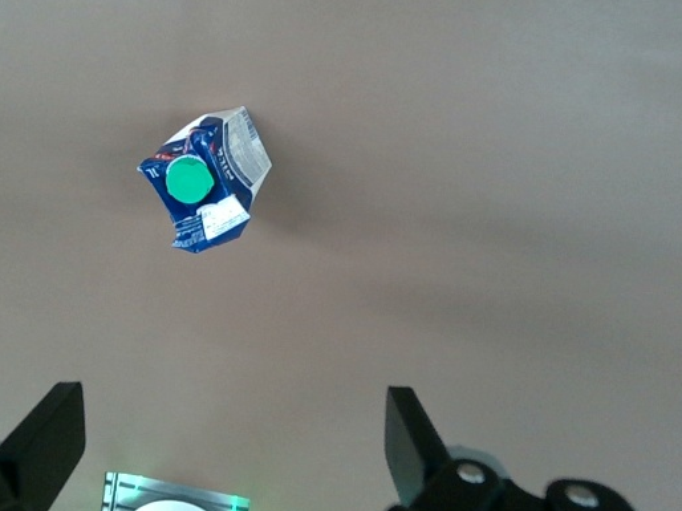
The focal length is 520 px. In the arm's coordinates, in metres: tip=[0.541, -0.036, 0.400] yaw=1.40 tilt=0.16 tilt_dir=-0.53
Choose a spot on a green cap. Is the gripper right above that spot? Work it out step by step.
Green cap: pixel (189, 182)
Spot straight below the gripper: (280, 170)
Gap right in the picture ~ -0.059 m
Gap up in the picture ~ 0.027 m (measured parallel to the ground, though from here the point appears below the landing spot)
Picture right, in the arm's axes = (cos(yaw), sin(yaw)) = (cos(1.40), sin(1.40)) = (0.170, 0.985)
Picture up, in the arm's axes = (-sin(yaw), cos(yaw)) = (-0.985, 0.170)
Move = gap right * picture right + gap up * picture up = -0.059 * (0.170, 0.985) + 0.027 * (-0.985, 0.170) = (-0.037, -0.054) m
Goal = tip + move = (0.541, -0.036) + (-0.037, -0.054) = (0.504, -0.090) m
Length of the move = sqrt((-0.037)**2 + (-0.054)**2) = 0.065 m
Lined up (within 0.02 m)? 0.065 >= 0.02, so no
